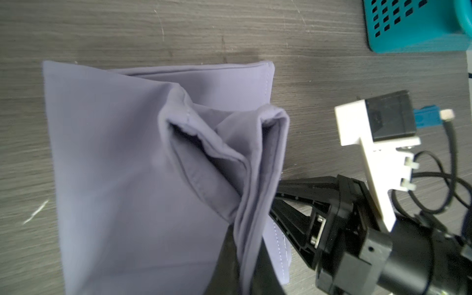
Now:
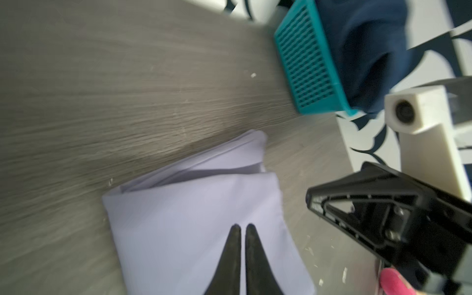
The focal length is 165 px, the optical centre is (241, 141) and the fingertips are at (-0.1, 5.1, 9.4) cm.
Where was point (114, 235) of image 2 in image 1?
[45, 102]
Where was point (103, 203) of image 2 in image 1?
[43, 67]
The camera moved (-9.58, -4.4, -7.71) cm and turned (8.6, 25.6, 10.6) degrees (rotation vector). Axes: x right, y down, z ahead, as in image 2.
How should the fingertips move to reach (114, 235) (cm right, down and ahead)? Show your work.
In image 1: (45, 102)
Lens distortion: small
Corrected for the turn = (45, 102) rotated by (-8.6, -25.6, -10.6) degrees = (-398, 194)
Shift in x = -398 − 114 = -512 px
Pixels from centre = -398 − 241 = -639 px
Depth = (focal length × move right − pixels from centre × move ahead) ÷ shift = (165 × (-9.58) − (-639) × (-7.71)) ÷ (-512) = (-1580.7 − 4926.69) ÷ (-512) = -6507.39 ÷ (-512) = 12.7 cm
Right of the camera ≈ -9.8 cm
Down from the camera ≈ 6.7 cm
From the fingertips = (right, down, depth) − fingertips = (-9.8, 6.7, 12.7) − (-0.1, 5.1, 9.4) = (-9.7, 1.6, 3.3) cm
If I closed now, would that point be between the fingertips? no
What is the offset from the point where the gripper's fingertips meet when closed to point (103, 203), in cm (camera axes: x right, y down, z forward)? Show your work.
In image 1: (43, 67)
Lens distortion: small
Corrected for the turn = (43, 67) rotated by (-8.6, -25.6, -10.6) degrees = (-395, 109)
Shift in x = -395 − 103 = -498 px
Pixels from centre = -395 − 241 = -636 px
Depth = (focal length × move right − pixels from centre × move ahead) ÷ shift = (165 × (-9.58) − (-636) × (-7.71)) ÷ (-498) = (-1580.7 − 4903.56) ÷ (-498) = -6484.26 ÷ (-498) = 13.0 cm
Right of the camera ≈ -10.9 cm
Down from the camera ≈ 4.6 cm
From the fingertips = (right, down, depth) − fingertips = (-10.9, 4.6, 13.0) − (-0.1, 5.1, 9.4) = (-10.8, -0.5, 3.6) cm
If I closed now, would that point be between the fingertips? no
